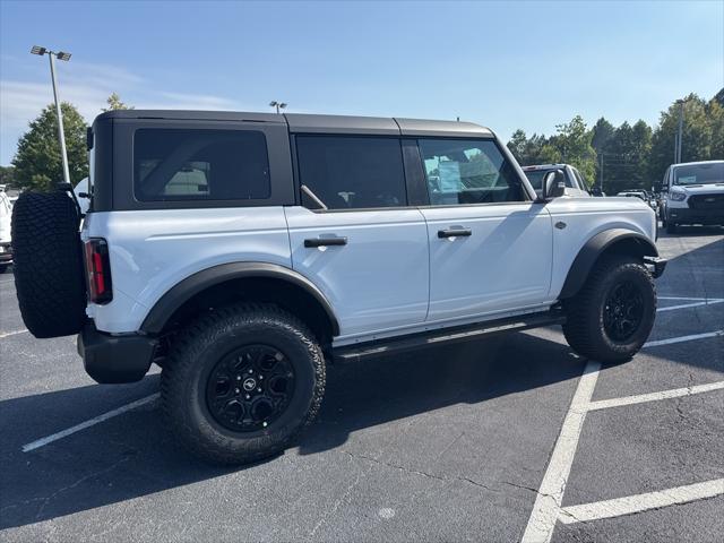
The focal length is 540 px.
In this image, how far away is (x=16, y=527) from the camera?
2.56 metres

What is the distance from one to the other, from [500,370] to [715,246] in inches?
427

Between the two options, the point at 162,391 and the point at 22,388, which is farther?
the point at 22,388

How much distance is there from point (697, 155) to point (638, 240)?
5261cm

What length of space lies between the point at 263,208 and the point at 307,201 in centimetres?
29

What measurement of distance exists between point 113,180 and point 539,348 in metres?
4.01

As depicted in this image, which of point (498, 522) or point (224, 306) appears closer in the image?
point (498, 522)

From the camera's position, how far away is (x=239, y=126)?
3215mm

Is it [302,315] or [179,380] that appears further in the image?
[302,315]

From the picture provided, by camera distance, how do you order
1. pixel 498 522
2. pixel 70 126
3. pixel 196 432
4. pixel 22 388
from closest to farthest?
pixel 498 522
pixel 196 432
pixel 22 388
pixel 70 126

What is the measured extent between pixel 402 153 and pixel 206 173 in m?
1.37

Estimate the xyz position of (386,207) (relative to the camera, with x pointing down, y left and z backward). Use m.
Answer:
(-0.43, -0.16, -3.58)

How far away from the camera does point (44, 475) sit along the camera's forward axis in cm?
306

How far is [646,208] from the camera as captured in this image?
4707 millimetres

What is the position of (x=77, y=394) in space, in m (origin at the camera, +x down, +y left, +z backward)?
(1.01, 2.34, -4.40)

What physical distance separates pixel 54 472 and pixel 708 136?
186 ft

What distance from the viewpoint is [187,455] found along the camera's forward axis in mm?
3270

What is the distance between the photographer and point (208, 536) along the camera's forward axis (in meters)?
2.46

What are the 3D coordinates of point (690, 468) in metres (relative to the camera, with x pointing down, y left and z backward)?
(1.06, -1.77, -2.88)

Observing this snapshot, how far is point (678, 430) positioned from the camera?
333 cm

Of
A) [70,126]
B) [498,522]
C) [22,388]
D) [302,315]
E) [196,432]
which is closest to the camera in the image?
[498,522]

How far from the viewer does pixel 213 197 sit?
308cm

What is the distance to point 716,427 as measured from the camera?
11.0ft
